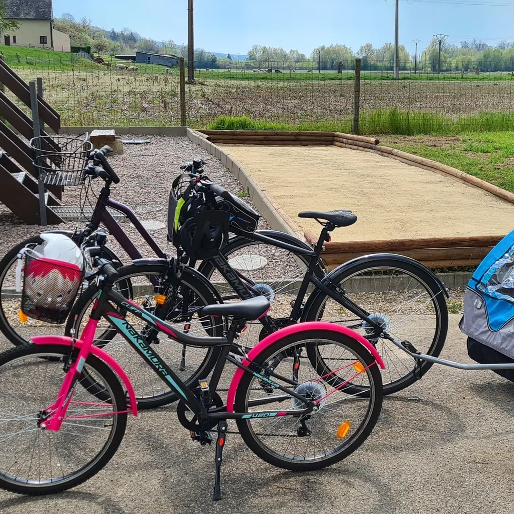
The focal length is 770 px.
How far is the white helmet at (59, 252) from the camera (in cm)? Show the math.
Opposite edges: (34, 248), (84, 264)
True span ~ 23.4 cm
Span in pixels = sqrt((84 - 34)**2 + (264 - 248)**2) = 52 px
Depth = focal length * true span / span in pixels = 770 * 23.4 / 52 = 346.5 cm
